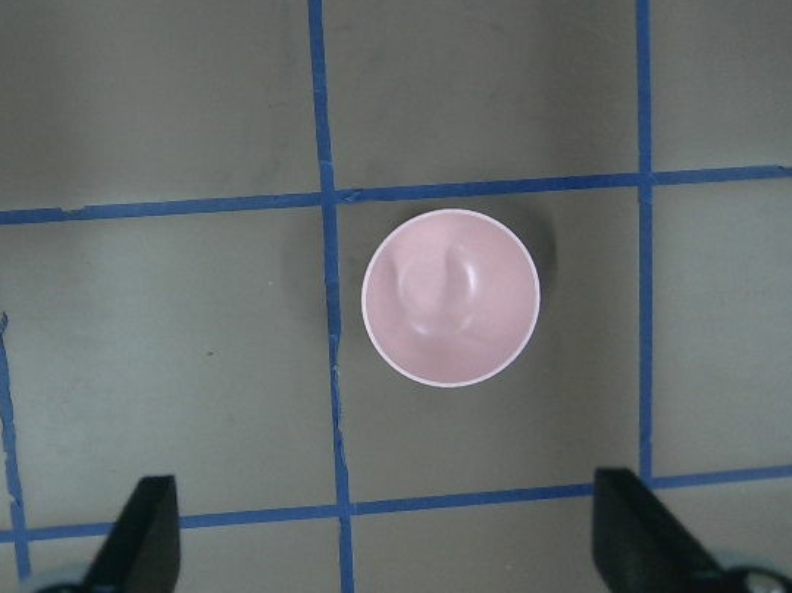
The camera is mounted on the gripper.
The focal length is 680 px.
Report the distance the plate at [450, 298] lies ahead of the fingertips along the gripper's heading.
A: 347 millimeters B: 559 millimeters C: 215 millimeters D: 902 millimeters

A

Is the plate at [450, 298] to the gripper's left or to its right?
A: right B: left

A

